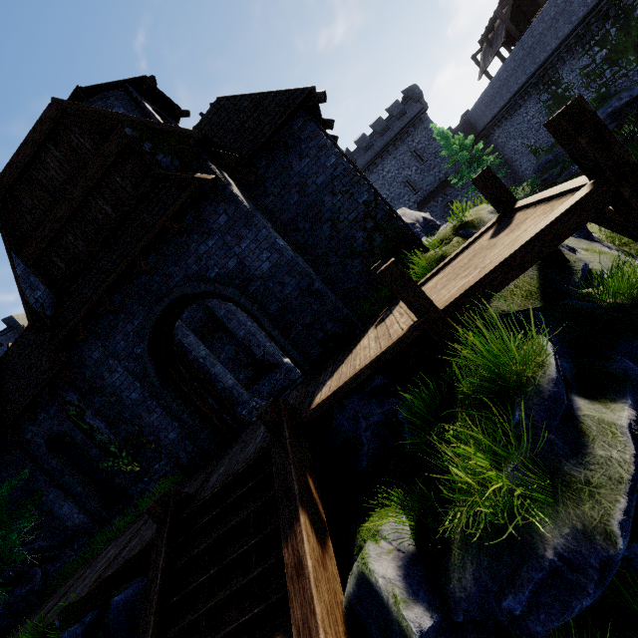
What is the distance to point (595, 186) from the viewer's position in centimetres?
417

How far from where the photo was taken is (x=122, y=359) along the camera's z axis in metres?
8.55

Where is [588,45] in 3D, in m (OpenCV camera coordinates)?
(18.81, -19.09, 22.25)

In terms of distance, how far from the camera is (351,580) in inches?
133

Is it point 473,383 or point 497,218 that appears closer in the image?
point 473,383

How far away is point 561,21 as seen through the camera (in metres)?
22.0

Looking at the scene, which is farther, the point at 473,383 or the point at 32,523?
the point at 32,523

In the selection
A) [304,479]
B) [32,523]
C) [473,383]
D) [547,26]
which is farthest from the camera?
[547,26]

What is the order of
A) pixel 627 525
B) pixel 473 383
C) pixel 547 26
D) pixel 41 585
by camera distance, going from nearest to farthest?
1. pixel 627 525
2. pixel 473 383
3. pixel 41 585
4. pixel 547 26

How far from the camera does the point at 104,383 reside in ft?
28.6

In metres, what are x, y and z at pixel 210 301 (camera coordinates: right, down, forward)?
(-5.65, -0.91, 16.66)

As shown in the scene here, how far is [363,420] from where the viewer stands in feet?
16.4

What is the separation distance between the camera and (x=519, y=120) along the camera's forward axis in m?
32.8

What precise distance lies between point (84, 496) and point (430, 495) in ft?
51.8

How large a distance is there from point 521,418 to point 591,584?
4.15 ft

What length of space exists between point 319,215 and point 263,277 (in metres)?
3.68

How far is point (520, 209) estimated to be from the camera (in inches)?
256

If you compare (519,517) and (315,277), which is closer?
(519,517)

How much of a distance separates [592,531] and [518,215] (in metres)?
5.56

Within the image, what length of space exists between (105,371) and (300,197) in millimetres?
7557

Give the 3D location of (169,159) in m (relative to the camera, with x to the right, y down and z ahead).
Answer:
(-3.47, -3.71, 7.44)

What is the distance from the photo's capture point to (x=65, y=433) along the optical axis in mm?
12852

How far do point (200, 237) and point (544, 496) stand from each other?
7735 mm
